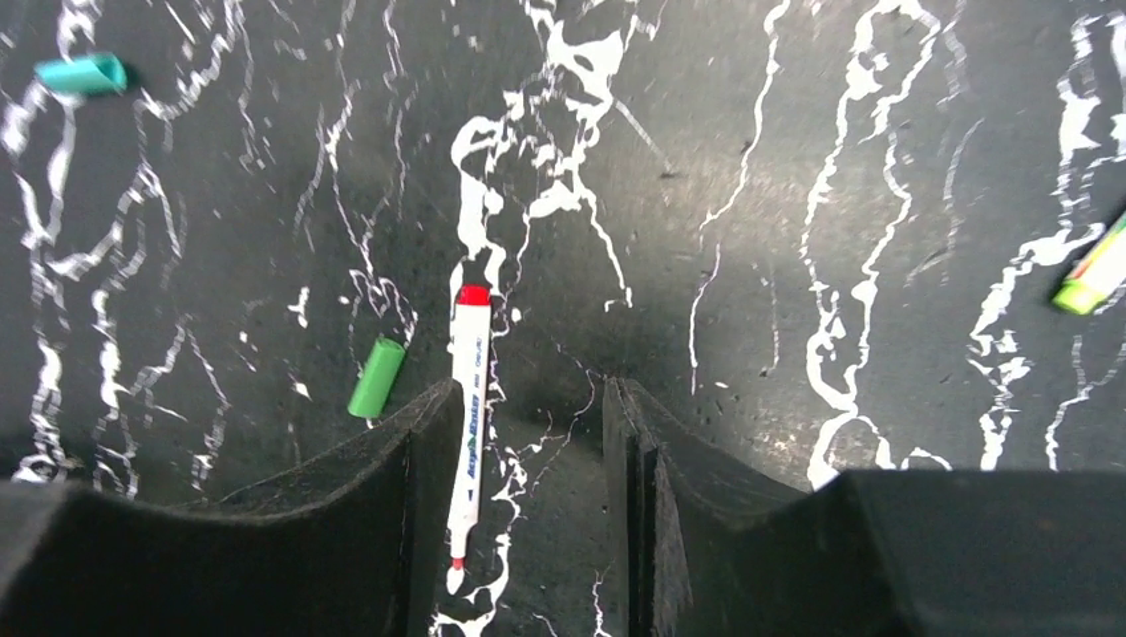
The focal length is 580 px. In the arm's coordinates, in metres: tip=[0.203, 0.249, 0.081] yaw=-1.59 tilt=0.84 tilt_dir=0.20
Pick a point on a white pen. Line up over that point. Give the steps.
White pen: pixel (470, 335)
Going straight down, the gripper lands at: (581, 359)
Gap right in the picture ≈ -0.039 m
Gap up in the picture ≈ 0.009 m
Picture right, in the arm's axes = (cos(yaw), sin(yaw)) = (cos(-1.59), sin(-1.59)) = (-0.019, -1.000)
Picture up, in the arm's axes = (-sin(yaw), cos(yaw)) = (1.000, -0.019)
Move = gap right × picture right + gap up × picture up = -0.039 × (-0.019, -1.000) + 0.009 × (1.000, -0.019) = (0.010, 0.039) m
Goal = tip + move = (0.203, 0.249) + (0.010, 0.039) = (0.213, 0.288) m
Distance to move = √(0.010² + 0.039²) = 0.040 m
Lined up before the move (within 0.02 m)? 0.040 ≥ 0.02, so no
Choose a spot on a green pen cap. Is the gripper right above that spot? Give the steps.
Green pen cap: pixel (385, 361)
Going straight down, the gripper lands at: (581, 359)
Gap right in the picture ≈ -0.075 m
Gap up in the picture ≈ -0.001 m
Picture right, in the arm's axes = (cos(yaw), sin(yaw)) = (cos(-1.59), sin(-1.59)) = (-0.019, -1.000)
Picture up, in the arm's axes = (-sin(yaw), cos(yaw)) = (1.000, -0.019)
Move = gap right × picture right + gap up × picture up = -0.075 × (-0.019, -1.000) + (-0.001) × (1.000, -0.019) = (0.000, 0.075) m
Goal = tip + move = (0.203, 0.249) + (0.000, 0.075) = (0.203, 0.324) m
Distance to move = √(0.000² + 0.075²) = 0.075 m
Lined up (within 0.02 m)? 0.075 ≥ 0.02, so no
